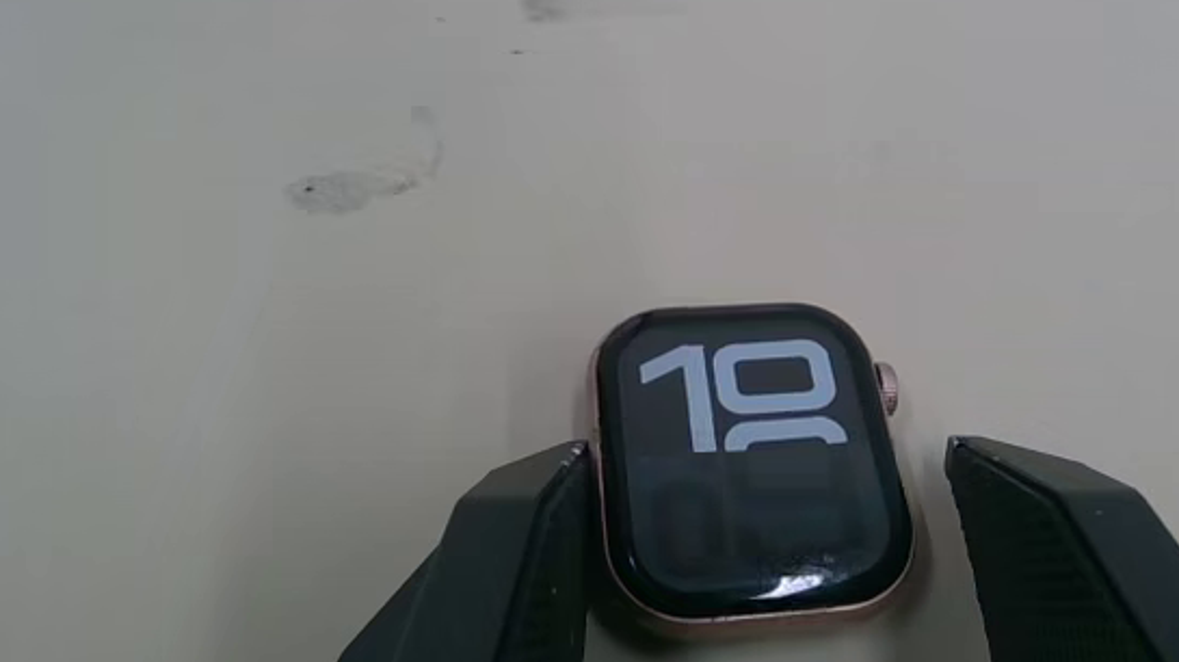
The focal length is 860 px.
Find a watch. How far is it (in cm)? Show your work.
Pixel: (743, 453)
Endpoints: (598, 481), (893, 448)
Span in the image = √((893 - 598)² + (481 - 448)²) = 297 px
Actual span ≈ 3.4 cm
Distance = focal length · actual span / span in the image = 860 · 3.4 / 297 = 9.8 cm
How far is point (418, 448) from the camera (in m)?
0.106
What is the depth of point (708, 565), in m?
0.091
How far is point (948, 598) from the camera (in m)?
0.099
